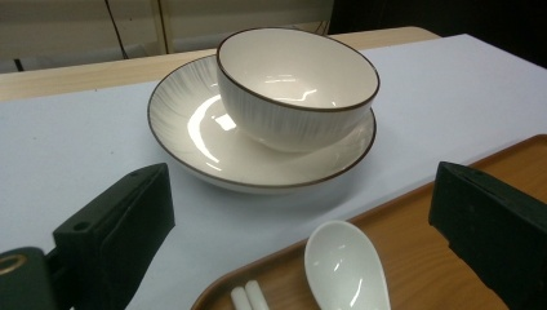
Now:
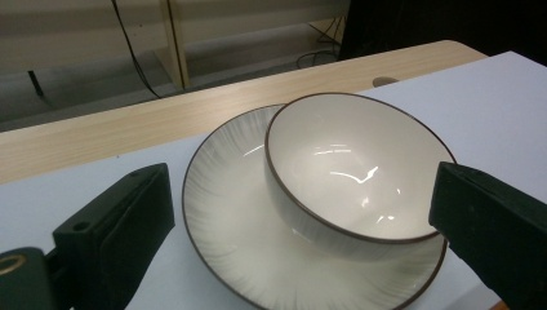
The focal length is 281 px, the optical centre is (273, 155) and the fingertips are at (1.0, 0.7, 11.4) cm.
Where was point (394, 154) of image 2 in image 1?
[331, 78]
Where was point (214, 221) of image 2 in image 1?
[181, 132]
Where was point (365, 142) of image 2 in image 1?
[308, 72]
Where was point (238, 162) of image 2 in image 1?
[202, 94]
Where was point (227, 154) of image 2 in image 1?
[194, 87]
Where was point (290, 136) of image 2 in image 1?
[243, 63]
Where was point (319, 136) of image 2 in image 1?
[268, 66]
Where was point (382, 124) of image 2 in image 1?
[322, 54]
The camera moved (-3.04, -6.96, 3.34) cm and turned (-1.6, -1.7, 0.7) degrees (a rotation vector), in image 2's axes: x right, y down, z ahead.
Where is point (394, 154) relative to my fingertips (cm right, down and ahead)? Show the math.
In image 1: (331, 78)
Lens distortion: small
Corrected for the turn = (331, 78) rotated by (1.6, 1.7, -0.7) degrees = (339, 68)
Shift in y = 68 - 154 = -86 px
Pixels from centre = 68 - 155 = -87 px
Depth = (focal length * move down - pixels from centre * move ahead) / shift = (281 * (-6.96) - (-87) * 3.34) / (-86) = (-1955.76 - (-290.58)) / (-86) = -1665.18 / (-86) = 19.4 cm
Right of the camera = (x - centre x) * depth / focal length = (394 - 273) * 19.4 / 281 = 8.4 cm
Down from the camera = (y - centre y) * depth / focal length = (154 - 155) * 19.4 / 281 = -0.1 cm
From the fingertips = (right, down, depth) - fingertips = (8.4, -0.1, 19.4) - (1.0, 0.7, 11.4) = (7.4, -0.8, 8.0) cm
If I closed now, would that point be between the fingertips? no
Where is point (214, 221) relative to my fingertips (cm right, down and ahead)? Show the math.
In image 1: (181, 132)
Lens distortion: small
Corrected for the turn = (181, 132) rotated by (1.6, 1.7, -0.7) degrees = (190, 125)
Shift in y = 125 - 221 = -96 px
Pixels from centre = 125 - 155 = -30 px
Depth = (focal length * move down - pixels from centre * move ahead) / shift = (281 * (-6.96) - (-30) * 3.34) / (-96) = (-1955.76 - (-100.2)) / (-96) = -1855.56 / (-96) = 19.3 cm
Right of the camera = (x - centre x) * depth / focal length = (214 - 273) * 19.3 / 281 = -4.1 cm
Down from the camera = (y - centre y) * depth / focal length = (221 - 155) * 19.3 / 281 = 4.5 cm
From the fingertips = (right, down, depth) - fingertips = (-4.1, 4.5, 19.3) - (1.0, 0.7, 11.4) = (-5.1, 3.8, 7.9) cm
If I closed now, would that point be between the fingertips? no
